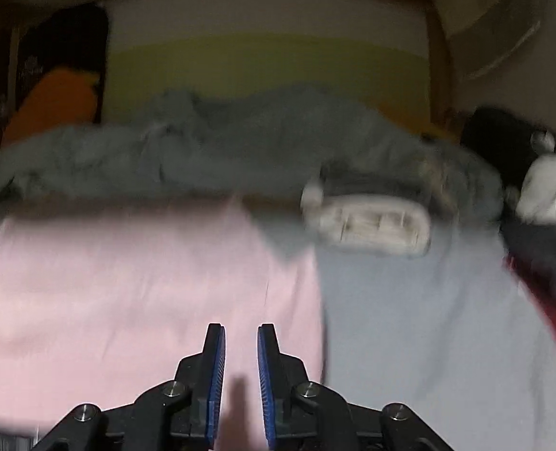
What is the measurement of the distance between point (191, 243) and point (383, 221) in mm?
243

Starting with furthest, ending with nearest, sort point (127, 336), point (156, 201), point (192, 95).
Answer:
point (192, 95) → point (156, 201) → point (127, 336)

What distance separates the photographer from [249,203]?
55.0 cm

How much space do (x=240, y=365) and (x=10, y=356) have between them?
0.558ft

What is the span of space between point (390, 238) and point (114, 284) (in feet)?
1.052

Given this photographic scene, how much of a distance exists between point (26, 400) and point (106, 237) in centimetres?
28.3

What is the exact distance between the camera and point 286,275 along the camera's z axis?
9.81 inches

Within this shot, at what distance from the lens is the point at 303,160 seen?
62.8cm

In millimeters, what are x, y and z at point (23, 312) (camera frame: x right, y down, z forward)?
(-216, 69, 172)

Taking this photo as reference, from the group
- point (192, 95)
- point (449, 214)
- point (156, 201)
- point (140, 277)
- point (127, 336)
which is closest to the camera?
point (127, 336)

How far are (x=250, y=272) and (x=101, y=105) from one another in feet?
3.999

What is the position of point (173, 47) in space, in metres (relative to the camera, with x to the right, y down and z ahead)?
(-0.406, -0.766, 1.017)

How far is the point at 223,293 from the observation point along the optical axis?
232 millimetres

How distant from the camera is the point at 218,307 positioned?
0.213 meters

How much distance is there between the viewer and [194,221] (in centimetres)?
41.0

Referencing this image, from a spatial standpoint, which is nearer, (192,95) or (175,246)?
(175,246)

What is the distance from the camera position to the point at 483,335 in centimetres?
17.9

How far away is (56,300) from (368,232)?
0.359m

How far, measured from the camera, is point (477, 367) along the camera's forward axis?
14.8 centimetres

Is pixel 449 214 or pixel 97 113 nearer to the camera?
pixel 449 214

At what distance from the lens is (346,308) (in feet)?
0.744

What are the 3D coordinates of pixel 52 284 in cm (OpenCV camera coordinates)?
(-22.3, 5.3, 22.5)

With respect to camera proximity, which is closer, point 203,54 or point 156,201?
point 156,201
